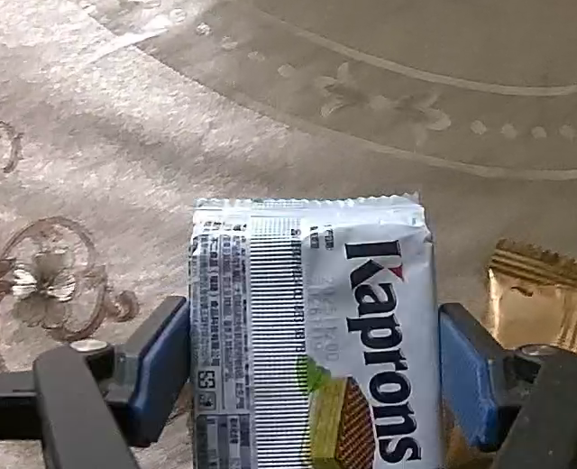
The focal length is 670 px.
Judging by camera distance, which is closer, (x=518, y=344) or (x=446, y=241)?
(x=518, y=344)

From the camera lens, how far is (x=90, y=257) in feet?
0.609

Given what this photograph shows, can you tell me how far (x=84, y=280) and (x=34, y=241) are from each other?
20 mm

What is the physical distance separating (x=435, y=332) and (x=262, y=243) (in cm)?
4.2

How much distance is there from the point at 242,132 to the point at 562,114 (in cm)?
10.4

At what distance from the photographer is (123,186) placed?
192 millimetres

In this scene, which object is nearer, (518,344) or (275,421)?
(275,421)

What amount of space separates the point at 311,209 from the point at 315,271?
0.015 m

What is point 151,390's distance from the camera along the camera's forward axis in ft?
0.368

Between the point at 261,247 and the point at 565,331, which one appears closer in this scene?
the point at 261,247

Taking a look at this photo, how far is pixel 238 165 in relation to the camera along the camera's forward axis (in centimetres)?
19.5

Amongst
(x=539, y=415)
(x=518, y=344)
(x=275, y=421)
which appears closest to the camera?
(x=539, y=415)

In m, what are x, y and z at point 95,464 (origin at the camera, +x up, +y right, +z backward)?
(-0.028, -0.023, -0.074)

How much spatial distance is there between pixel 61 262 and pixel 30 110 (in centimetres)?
5.1

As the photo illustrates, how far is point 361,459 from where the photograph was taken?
13.5cm

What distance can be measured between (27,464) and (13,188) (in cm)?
8.1

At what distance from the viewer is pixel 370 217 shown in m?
0.148

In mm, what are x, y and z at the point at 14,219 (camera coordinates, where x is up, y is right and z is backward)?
(3, -81, -188)

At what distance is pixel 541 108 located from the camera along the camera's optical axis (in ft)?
0.670

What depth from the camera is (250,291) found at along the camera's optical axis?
0.145 meters

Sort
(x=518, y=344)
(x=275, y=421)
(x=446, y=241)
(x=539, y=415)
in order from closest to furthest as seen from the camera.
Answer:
1. (x=539, y=415)
2. (x=275, y=421)
3. (x=518, y=344)
4. (x=446, y=241)

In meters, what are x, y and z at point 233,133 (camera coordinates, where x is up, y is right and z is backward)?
(0.030, -0.017, -0.198)

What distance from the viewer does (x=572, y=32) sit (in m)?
0.214
